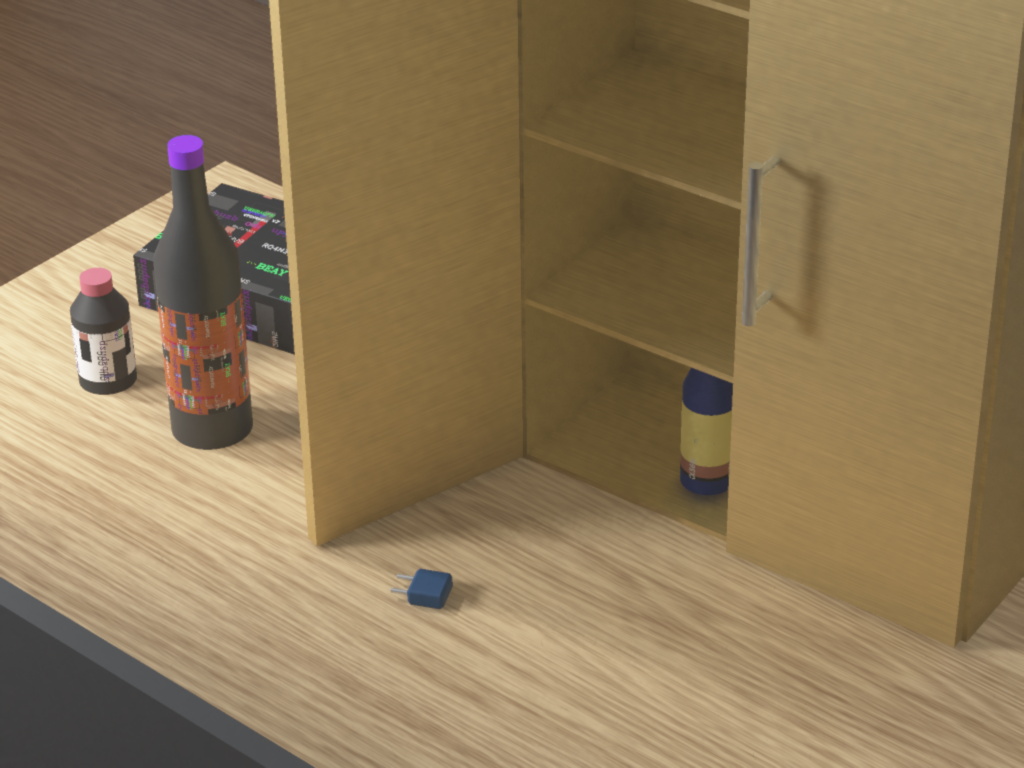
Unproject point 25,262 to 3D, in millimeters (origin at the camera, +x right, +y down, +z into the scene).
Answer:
(-716, -179, 3895)

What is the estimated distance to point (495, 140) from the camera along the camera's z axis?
2.202m

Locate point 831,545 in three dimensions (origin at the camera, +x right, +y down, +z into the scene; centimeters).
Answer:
(26.7, 13.5, 221.3)

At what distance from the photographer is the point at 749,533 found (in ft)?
7.429

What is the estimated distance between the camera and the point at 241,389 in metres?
2.412

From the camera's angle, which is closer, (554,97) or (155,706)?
(155,706)

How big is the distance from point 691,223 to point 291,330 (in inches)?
16.28

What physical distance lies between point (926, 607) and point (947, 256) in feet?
1.112

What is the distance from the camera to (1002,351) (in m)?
2.032

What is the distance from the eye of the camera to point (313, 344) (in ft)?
7.186

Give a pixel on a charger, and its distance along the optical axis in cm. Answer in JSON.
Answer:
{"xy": [427, 588], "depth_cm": 223.7}

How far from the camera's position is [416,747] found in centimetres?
210.1

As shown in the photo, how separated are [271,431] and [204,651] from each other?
310 millimetres

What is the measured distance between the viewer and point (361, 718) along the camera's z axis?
2.130 metres

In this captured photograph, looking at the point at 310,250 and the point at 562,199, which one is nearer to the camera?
the point at 310,250

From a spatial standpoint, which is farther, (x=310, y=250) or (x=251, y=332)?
(x=251, y=332)

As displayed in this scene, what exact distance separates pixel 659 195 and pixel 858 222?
38.7 centimetres

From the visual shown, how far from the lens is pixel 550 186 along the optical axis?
228.0 centimetres
